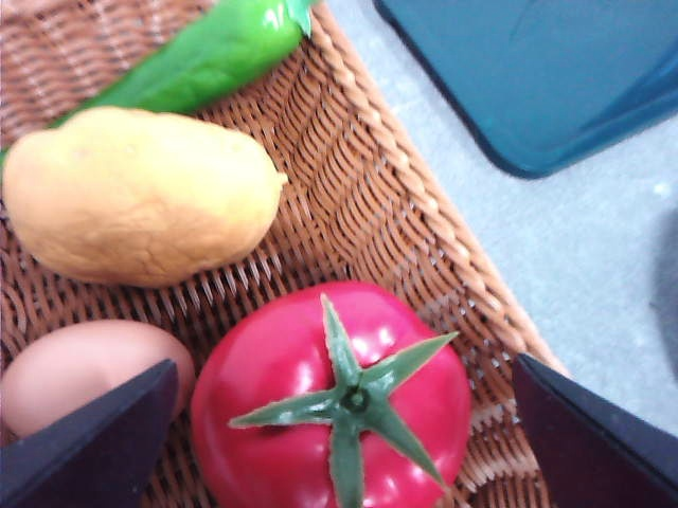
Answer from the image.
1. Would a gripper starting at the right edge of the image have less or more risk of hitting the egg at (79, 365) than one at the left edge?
less
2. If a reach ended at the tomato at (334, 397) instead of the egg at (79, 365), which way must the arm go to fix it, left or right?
left
